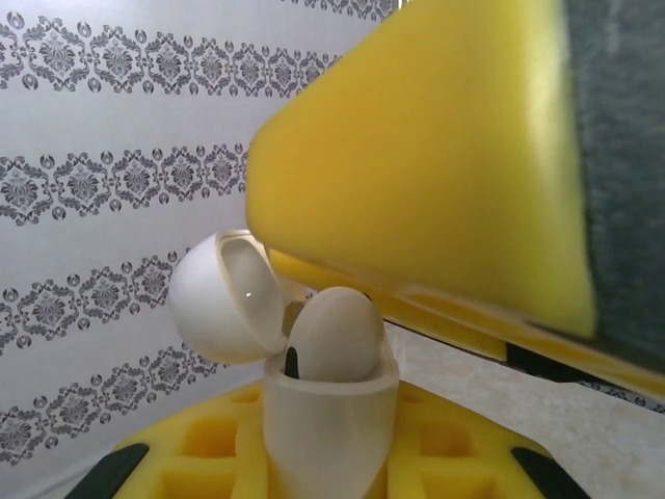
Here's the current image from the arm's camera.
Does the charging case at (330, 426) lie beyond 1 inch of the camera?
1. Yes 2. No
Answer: 1
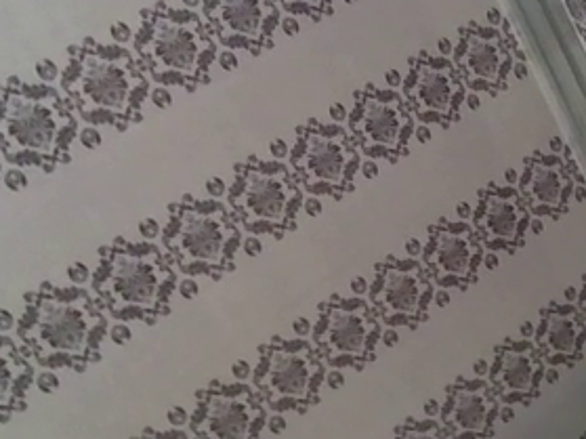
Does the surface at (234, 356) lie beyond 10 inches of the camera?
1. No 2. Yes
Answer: 2
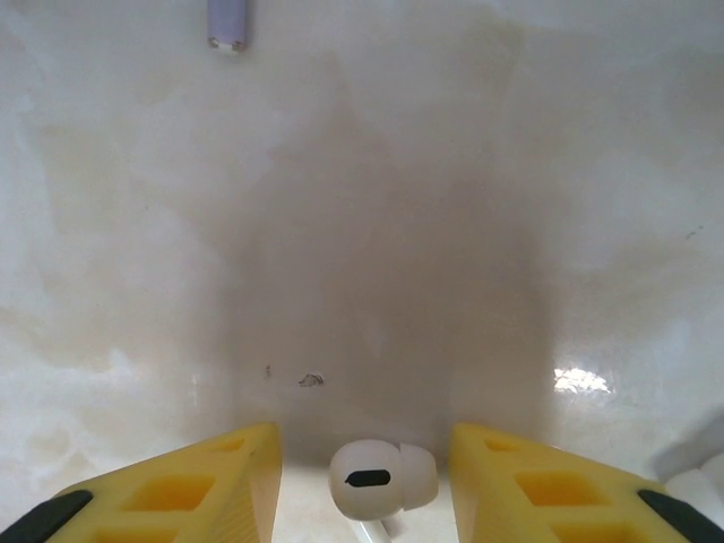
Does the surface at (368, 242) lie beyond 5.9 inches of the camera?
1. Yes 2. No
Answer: 2
